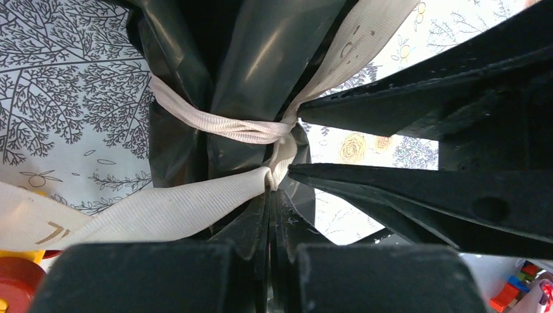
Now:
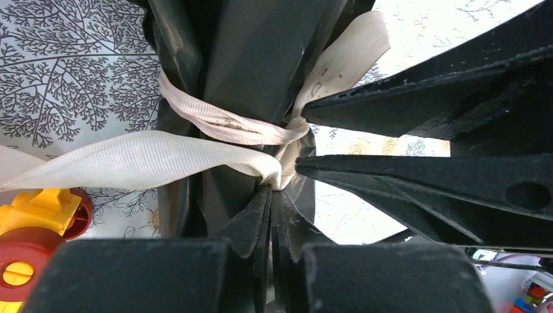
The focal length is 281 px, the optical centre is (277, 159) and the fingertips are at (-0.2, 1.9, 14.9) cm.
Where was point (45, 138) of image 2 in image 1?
[17, 155]
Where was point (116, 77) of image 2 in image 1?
[88, 86]
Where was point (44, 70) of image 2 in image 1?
[7, 83]
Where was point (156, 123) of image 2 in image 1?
[137, 131]
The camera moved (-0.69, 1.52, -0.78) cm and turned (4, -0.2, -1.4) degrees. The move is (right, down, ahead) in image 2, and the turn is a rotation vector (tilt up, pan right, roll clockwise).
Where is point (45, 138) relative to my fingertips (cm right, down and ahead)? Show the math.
In image 1: (17, 155)
Lens distortion: small
Corrected for the turn = (17, 155) rotated by (-4, 0.2, 1.4) degrees = (19, 168)
Disparity in y = 168 - 138 = 30 px
Pixels from centre = 168 - 159 = 9 px
Depth = (focal length · move down - pixels from centre · move ahead) / disparity = (281 · 1.52 - 9 · (-0.78)) / 30 = (427.12 - (-7.02)) / 30 = 434.14 / 30 = 14.5 cm
Right of the camera = (x - centre x) · depth / focal length = (45 - 277) · 14.5 / 281 = -12.0 cm
Down from the camera = (y - centre y) · depth / focal length = (138 - 159) · 14.5 / 281 = -1.1 cm
Offset = (right, down, depth) - fingertips = (-12.0, -1.1, 14.5) - (-0.2, 1.9, 14.9) = (-11.8, -3.0, -0.4) cm
Between the fingers? no
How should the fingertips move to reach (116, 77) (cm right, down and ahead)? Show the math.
In image 1: (88, 86)
Lens distortion: small
Corrected for the turn = (88, 86) rotated by (-4, 0.2, 1.4) degrees = (94, 102)
Disparity in y = 102 - 77 = 25 px
Pixels from centre = 102 - 159 = -57 px
Depth = (focal length · move down - pixels from centre · move ahead) / disparity = (281 · 1.52 - (-57) · (-0.78)) / 25 = (427.12 - 44.46) / 25 = 382.66 / 25 = 15.3 cm
Right of the camera = (x - centre x) · depth / focal length = (116 - 277) · 15.3 / 281 = -8.8 cm
Down from the camera = (y - centre y) · depth / focal length = (77 - 159) · 15.3 / 281 = -4.5 cm
Offset = (right, down, depth) - fingertips = (-8.8, -4.5, 15.3) - (-0.2, 1.9, 14.9) = (-8.6, -6.4, 0.4) cm
Between the fingers? no
